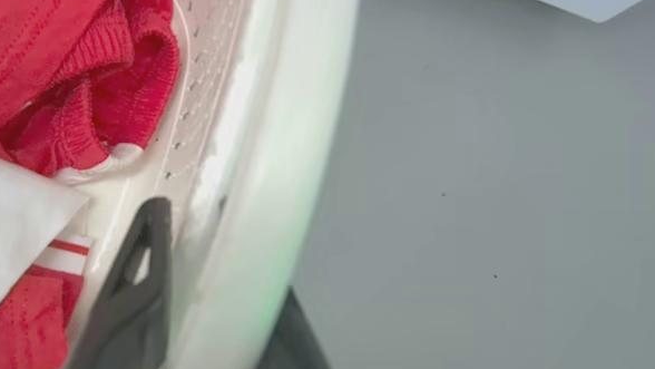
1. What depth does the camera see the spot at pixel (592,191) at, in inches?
The camera is 17.4 inches from the spot at pixel (592,191).
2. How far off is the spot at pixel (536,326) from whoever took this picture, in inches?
The depth is 16.3 inches.
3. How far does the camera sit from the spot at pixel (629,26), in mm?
Close to 479 millimetres.
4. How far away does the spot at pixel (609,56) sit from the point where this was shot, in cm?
I'd estimate 46.9 centimetres.
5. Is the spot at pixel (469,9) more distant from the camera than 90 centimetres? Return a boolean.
False
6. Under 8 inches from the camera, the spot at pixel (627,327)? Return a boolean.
False
